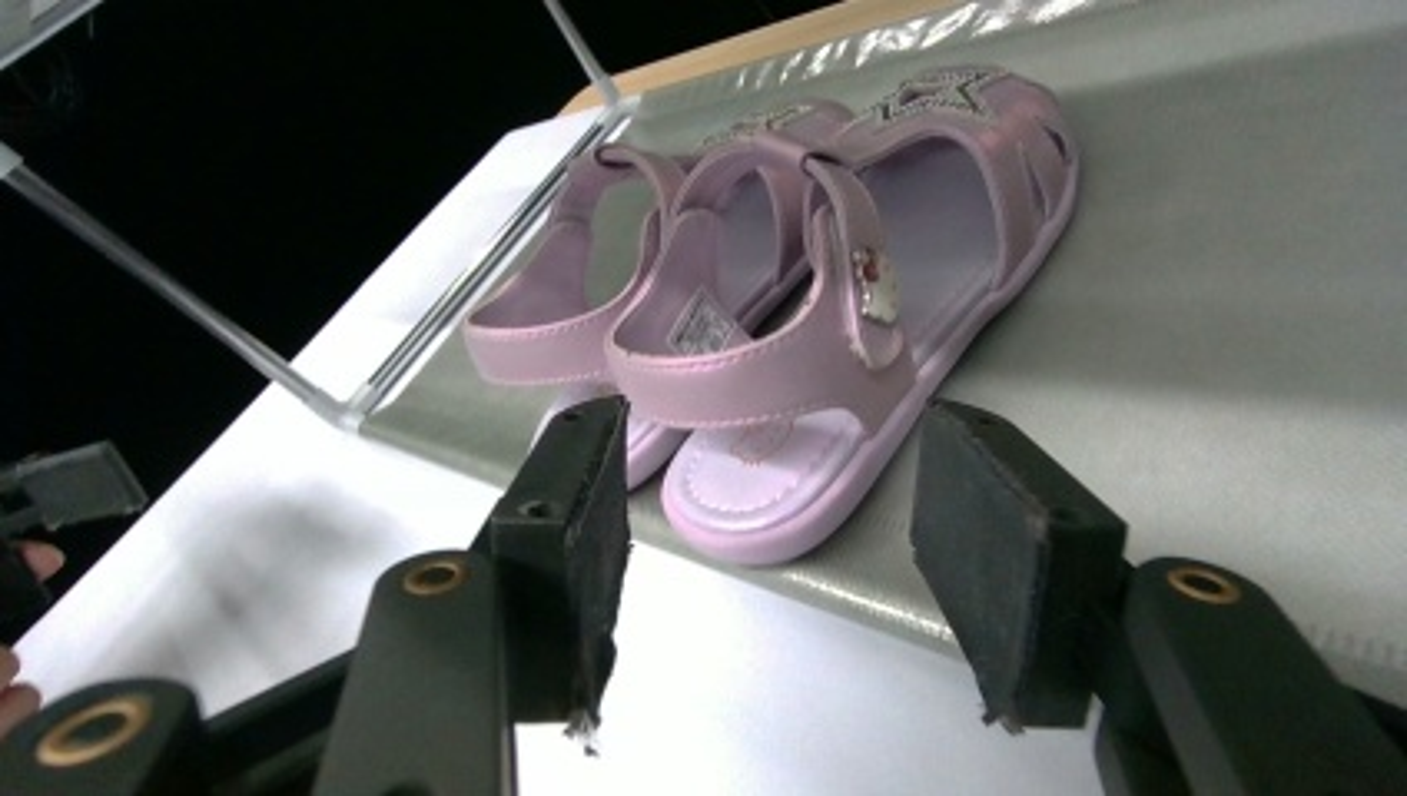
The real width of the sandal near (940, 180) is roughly 82 mm.
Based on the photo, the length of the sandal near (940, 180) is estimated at 153 mm.
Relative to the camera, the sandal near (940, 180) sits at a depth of 236 mm.
